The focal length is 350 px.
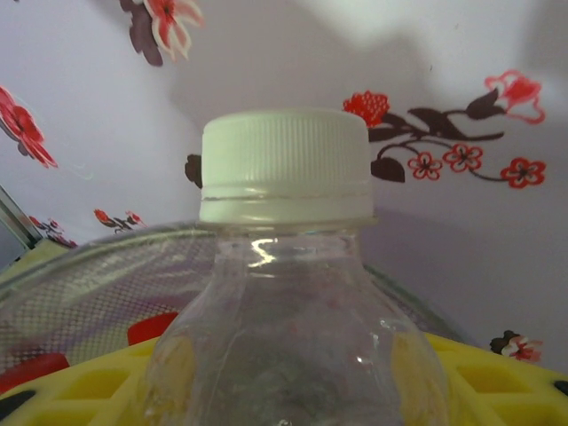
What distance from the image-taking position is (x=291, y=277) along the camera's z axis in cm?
8.2

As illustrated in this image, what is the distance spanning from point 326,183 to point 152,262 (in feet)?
0.415

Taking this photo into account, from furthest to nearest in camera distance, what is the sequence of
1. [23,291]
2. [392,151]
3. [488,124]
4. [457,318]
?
[457,318], [392,151], [488,124], [23,291]

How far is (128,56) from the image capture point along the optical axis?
269 mm

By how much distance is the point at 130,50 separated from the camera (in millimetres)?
264

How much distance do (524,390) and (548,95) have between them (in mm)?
162

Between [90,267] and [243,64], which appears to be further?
[243,64]

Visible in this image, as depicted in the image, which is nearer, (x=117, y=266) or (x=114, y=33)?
(x=117, y=266)

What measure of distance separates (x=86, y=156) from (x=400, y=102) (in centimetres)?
35.3

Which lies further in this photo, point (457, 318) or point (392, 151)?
point (457, 318)

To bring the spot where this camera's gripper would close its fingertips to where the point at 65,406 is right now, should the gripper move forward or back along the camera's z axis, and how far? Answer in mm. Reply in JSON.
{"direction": "back", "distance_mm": 34}

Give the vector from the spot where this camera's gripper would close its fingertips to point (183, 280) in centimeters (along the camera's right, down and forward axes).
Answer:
(-5.7, 0.0, 9.2)

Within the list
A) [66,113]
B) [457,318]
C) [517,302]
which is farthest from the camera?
[66,113]

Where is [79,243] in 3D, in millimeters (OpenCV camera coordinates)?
(-353, 51, 585)

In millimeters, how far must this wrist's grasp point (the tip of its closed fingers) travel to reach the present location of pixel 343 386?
26

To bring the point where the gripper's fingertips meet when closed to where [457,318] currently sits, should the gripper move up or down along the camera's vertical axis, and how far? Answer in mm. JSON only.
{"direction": "down", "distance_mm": 54}

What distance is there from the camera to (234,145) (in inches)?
3.31

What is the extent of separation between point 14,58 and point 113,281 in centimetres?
30.0

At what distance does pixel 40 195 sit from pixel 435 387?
24.23 inches

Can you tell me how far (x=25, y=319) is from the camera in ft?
0.528

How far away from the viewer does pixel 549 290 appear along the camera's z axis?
239 millimetres

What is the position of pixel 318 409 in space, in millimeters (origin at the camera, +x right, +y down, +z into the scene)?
(6, 38, 67)

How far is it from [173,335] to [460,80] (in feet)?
0.602

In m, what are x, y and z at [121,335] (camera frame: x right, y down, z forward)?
(-0.092, 0.068, 0.190)

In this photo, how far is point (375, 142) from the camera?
0.225 metres

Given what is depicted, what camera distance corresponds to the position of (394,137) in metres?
0.217

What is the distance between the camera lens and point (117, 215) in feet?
1.488
